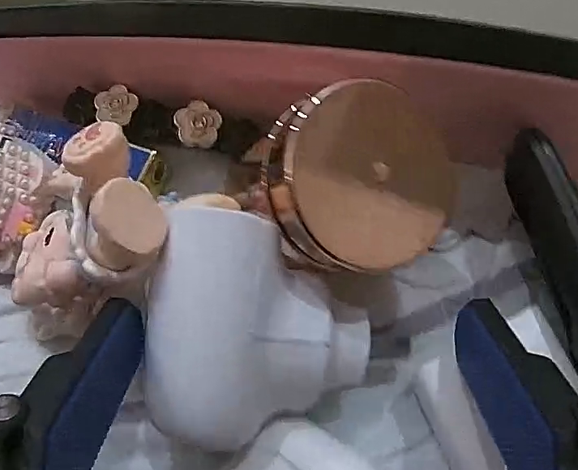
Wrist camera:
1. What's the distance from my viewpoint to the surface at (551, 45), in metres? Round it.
approx. 0.11 metres
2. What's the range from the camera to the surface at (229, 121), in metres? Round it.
approx. 0.16 metres
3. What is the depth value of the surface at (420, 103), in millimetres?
approx. 140 millimetres
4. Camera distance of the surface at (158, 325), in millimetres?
approx. 106 millimetres
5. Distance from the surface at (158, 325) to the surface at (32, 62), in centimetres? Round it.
approx. 12 centimetres
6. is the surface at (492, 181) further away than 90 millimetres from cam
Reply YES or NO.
YES
